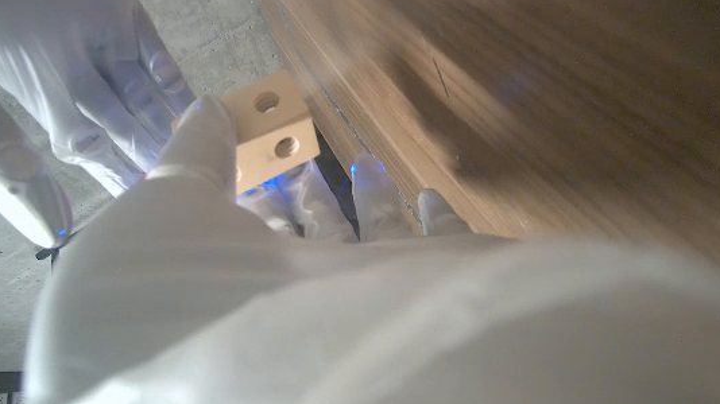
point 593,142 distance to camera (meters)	0.113
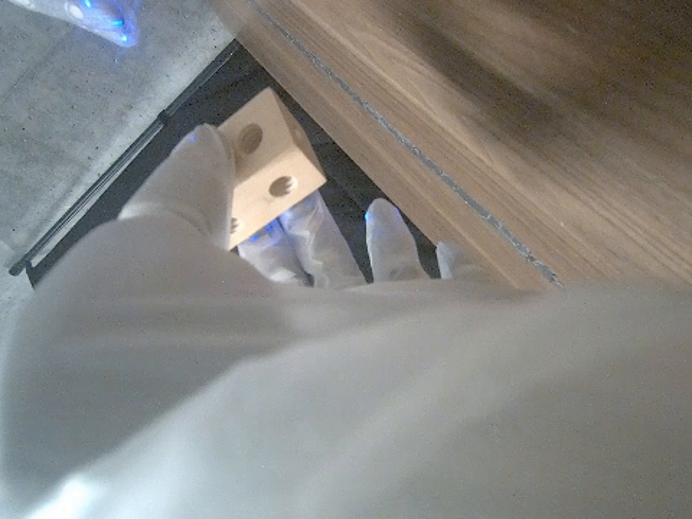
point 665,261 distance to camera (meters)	0.160
